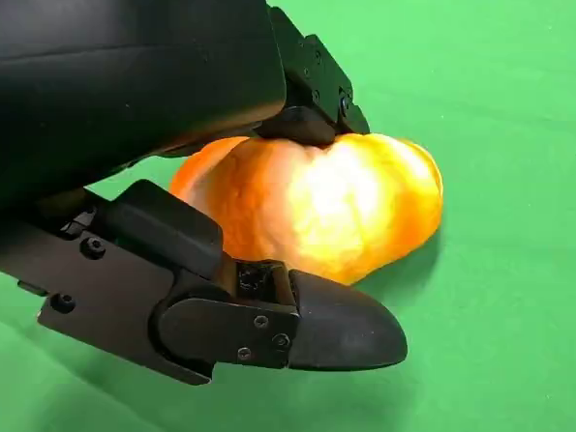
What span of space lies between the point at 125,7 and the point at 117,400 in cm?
13.6

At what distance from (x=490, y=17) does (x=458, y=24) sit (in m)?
0.029

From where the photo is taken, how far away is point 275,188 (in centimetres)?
12.3

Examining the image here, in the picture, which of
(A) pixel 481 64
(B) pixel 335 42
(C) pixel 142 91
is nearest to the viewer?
(C) pixel 142 91

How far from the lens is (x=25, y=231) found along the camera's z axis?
0.231ft

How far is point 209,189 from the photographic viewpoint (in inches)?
5.17

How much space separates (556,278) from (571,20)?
0.252 metres

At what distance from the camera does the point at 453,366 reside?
0.132 m

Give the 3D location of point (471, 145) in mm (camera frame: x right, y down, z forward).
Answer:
(98, -38, 200)

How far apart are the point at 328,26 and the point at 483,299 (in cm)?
26.6

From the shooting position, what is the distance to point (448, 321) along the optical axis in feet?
0.466

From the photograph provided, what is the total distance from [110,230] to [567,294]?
6.30 inches

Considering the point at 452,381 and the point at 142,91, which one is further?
the point at 452,381

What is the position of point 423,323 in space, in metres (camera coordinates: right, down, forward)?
(0.051, 0.041, 0.143)

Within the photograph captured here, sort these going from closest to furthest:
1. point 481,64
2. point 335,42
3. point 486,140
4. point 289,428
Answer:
point 289,428 < point 486,140 < point 481,64 < point 335,42

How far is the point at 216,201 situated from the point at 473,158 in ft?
0.454

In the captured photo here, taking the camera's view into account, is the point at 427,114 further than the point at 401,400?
Yes

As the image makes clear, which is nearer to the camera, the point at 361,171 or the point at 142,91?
the point at 142,91

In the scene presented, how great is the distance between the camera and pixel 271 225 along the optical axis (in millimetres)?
122

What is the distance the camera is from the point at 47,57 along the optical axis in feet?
0.177

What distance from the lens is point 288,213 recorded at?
0.122 metres

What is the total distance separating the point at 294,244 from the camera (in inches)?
4.82

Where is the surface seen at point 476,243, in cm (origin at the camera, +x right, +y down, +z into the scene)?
(8.1, 1.2, 16.2)
